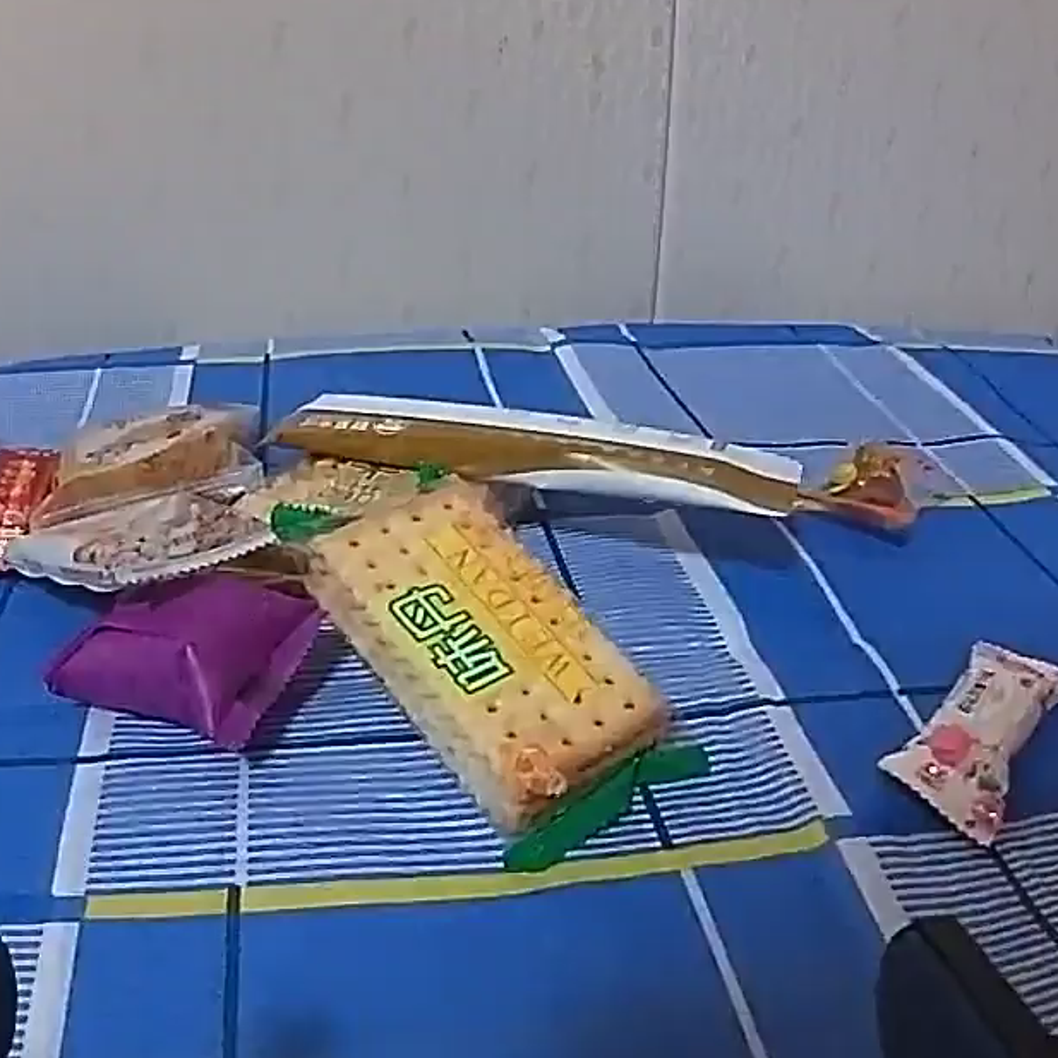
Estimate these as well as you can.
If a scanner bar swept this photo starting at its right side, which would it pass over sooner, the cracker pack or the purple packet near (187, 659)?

The cracker pack.

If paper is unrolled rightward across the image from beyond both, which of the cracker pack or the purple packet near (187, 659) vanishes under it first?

The purple packet.

